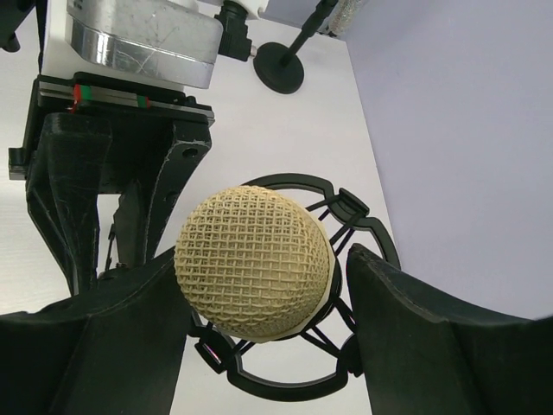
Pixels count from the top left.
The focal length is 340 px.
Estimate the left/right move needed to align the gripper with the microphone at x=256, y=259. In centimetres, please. 0.3 cm left
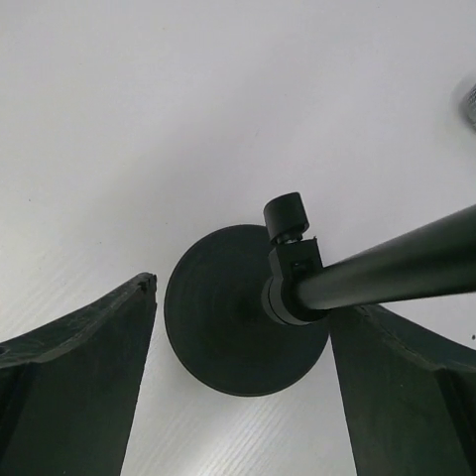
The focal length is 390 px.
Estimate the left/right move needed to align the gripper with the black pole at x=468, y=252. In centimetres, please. 3.6 cm right
